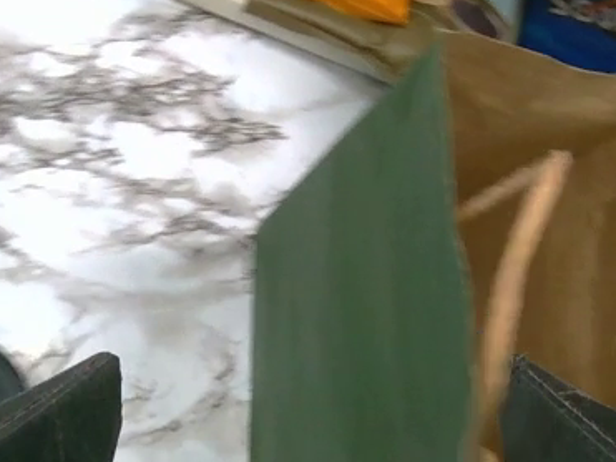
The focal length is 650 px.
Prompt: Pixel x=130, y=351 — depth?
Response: 418 millimeters

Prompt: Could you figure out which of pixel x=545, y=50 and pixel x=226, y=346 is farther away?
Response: pixel x=545, y=50

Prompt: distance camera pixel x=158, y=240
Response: 445 millimeters

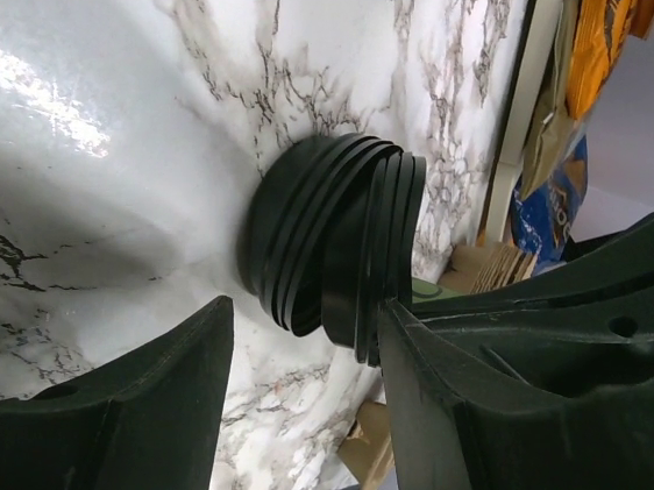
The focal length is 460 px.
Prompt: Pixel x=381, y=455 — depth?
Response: 423 millimeters

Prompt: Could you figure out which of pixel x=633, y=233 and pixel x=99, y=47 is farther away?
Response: pixel x=633, y=233

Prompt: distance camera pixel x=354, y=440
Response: 454 millimeters

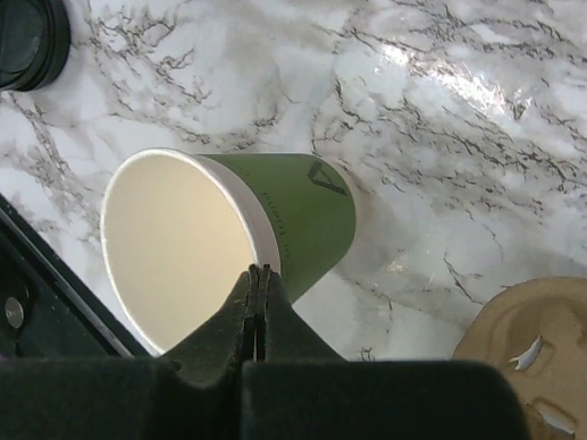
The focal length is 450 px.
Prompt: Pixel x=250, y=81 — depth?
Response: 276 millimeters

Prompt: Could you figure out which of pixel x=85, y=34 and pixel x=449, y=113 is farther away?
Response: pixel x=85, y=34

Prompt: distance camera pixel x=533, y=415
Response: 214 millimeters

